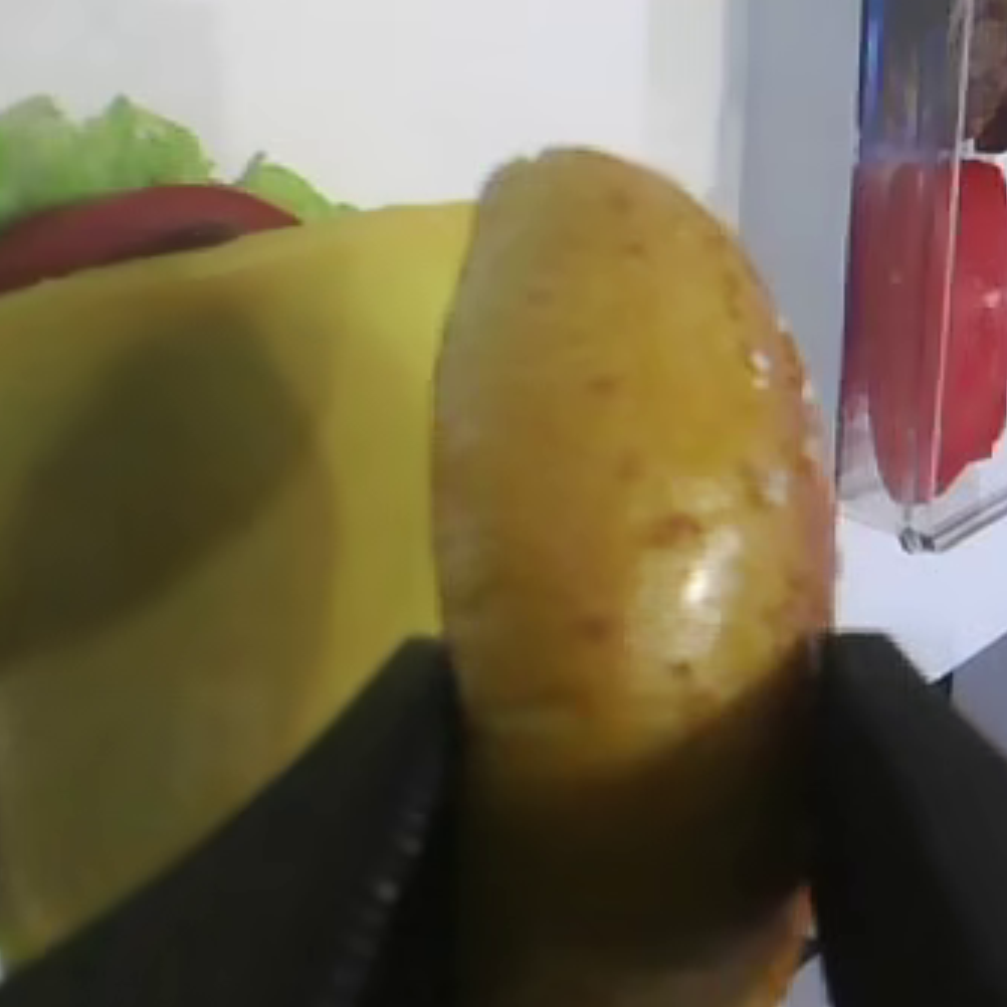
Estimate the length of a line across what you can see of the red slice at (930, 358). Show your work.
Physical size: about 7.5 cm
Endpoints: (926, 502), (937, 171)
Size in the image = sqrt((937 - 926)^2 + (502 - 171)^2) = 331 px
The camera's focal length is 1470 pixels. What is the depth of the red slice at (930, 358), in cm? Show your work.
Depth = focal length * physical size / size in the image = 1470 * 7.5 / 331 = 33.3 cm
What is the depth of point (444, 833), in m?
0.104
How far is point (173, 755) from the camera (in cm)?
15.6
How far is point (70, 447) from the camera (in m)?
0.156
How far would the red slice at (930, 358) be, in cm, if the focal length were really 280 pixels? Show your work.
Depth = focal length * physical size / size in the image = 280 * 7.5 / 331 = 6.3 cm
